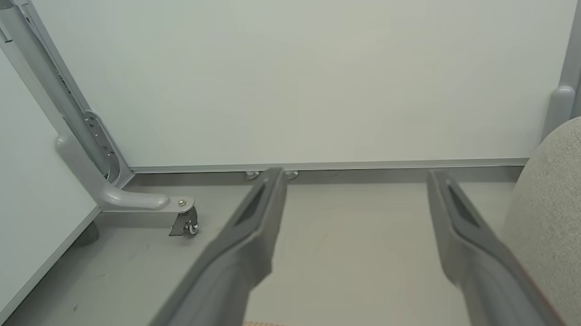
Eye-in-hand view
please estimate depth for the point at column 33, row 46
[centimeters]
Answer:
about 70.0cm
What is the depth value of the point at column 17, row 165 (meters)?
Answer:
about 0.657m
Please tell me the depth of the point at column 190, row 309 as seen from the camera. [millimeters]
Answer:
about 70mm
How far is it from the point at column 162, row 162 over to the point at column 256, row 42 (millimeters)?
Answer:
about 404mm
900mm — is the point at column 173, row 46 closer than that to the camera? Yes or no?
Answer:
yes
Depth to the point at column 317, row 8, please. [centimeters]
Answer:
about 57.7cm
